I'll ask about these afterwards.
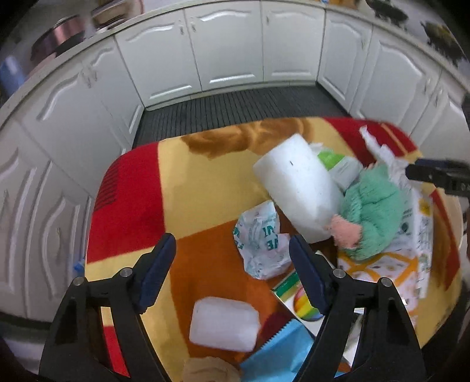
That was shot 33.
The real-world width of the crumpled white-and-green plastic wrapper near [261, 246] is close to 0.04 meters.
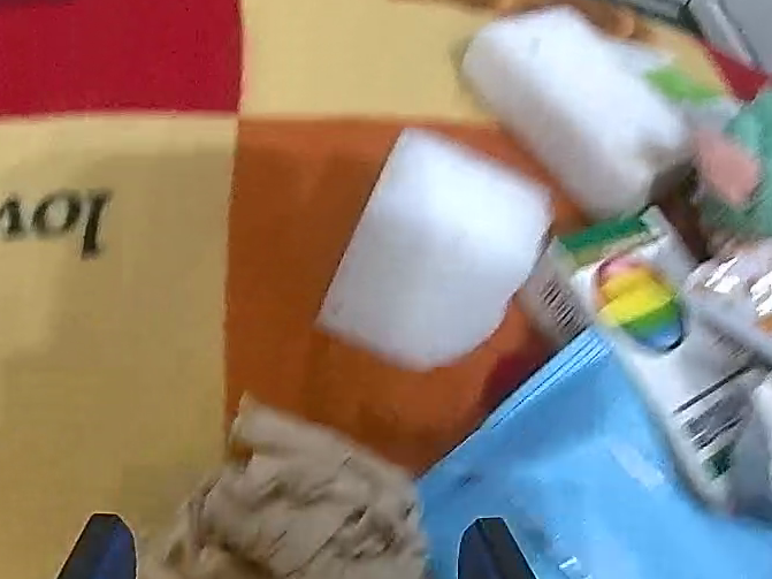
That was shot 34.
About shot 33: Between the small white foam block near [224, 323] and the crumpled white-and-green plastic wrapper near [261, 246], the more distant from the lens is the crumpled white-and-green plastic wrapper.
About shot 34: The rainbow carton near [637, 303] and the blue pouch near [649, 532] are 0.07 meters apart.
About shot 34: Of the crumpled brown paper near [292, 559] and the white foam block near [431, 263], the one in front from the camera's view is the crumpled brown paper.
